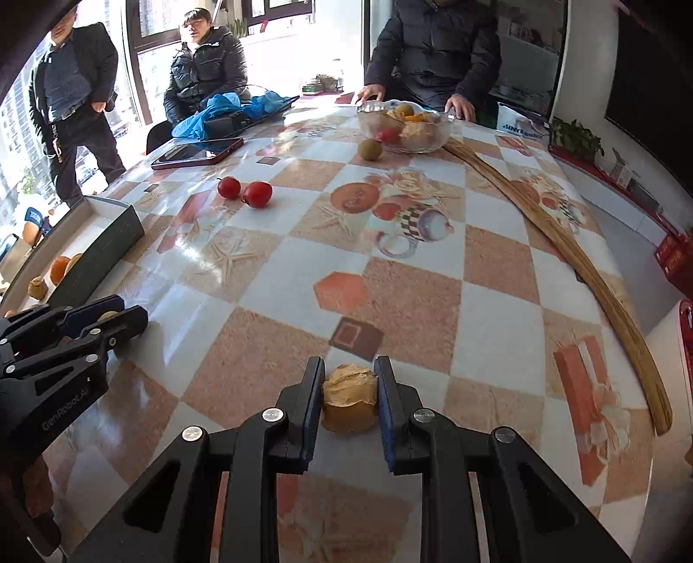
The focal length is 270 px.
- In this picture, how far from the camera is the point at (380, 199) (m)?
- Around 0.217 m.
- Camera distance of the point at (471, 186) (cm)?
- Around 24.0 cm.
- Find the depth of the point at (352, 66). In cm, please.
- Around 95.3 cm.
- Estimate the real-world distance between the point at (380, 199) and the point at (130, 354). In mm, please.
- Around 226 mm.
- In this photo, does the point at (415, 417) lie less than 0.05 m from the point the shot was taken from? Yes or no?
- No.
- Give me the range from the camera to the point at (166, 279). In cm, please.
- Around 16.5 cm.
